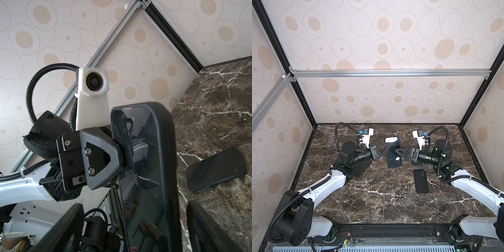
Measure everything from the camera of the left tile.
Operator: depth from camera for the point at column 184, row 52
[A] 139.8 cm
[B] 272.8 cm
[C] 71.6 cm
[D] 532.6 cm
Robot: [C]
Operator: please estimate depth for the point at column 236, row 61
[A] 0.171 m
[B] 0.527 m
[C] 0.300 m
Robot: [B]
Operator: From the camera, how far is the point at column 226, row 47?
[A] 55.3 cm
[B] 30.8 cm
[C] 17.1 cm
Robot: [A]
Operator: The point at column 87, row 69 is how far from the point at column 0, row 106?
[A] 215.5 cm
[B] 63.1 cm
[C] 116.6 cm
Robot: [B]
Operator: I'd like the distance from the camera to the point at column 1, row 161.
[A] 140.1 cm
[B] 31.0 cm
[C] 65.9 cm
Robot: [C]
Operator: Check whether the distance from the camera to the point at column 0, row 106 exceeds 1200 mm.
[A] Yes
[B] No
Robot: [B]
